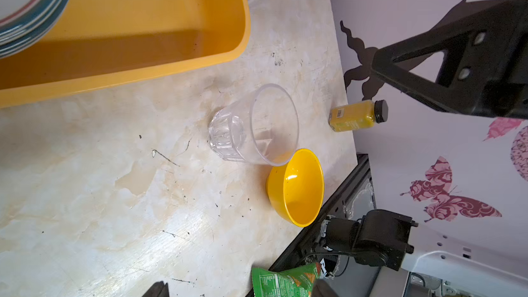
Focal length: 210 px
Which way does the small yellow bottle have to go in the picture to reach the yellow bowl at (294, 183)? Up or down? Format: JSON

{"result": "down"}

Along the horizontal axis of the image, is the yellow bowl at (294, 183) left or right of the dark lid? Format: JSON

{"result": "left"}

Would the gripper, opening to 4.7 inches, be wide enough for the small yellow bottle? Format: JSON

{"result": true}

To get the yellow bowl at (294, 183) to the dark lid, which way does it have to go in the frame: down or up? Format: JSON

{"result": "up"}

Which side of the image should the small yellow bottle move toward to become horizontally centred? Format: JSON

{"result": "left"}

